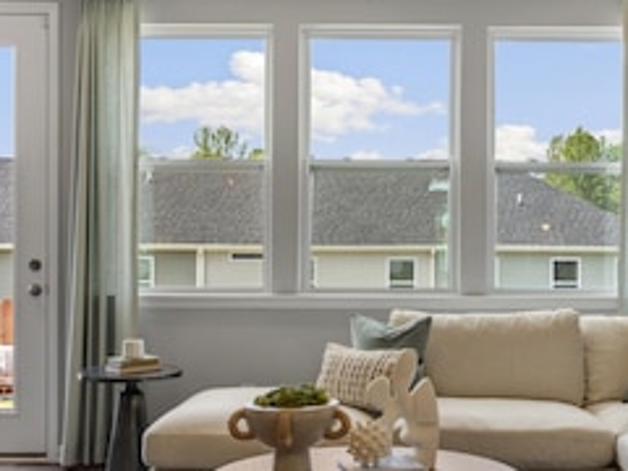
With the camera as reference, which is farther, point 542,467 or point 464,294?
point 464,294

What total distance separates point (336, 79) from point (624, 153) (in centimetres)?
160

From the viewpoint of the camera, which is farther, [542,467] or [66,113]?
[66,113]

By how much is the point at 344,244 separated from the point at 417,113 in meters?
0.82

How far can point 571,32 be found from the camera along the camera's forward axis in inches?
198

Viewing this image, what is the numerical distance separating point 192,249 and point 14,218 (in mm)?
947

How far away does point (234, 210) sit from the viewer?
5.19 metres

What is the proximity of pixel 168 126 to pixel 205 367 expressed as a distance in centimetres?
133

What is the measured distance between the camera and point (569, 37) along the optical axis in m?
5.08

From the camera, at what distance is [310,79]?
17.0 ft

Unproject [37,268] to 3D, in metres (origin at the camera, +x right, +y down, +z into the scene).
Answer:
(-1.45, 0.17, 5.12)

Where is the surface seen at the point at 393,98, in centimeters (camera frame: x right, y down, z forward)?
(44, -75, 516)

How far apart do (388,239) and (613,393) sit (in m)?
1.46

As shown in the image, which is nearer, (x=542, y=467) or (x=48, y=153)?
(x=542, y=467)

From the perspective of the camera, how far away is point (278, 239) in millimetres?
5119

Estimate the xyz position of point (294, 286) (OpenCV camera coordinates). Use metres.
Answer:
(-0.10, 0.28, 5.10)

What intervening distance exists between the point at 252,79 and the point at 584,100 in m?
1.82

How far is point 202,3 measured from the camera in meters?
5.15

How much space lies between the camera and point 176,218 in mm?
5210

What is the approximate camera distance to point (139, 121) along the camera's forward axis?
5.18 meters

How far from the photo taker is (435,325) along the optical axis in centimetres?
451
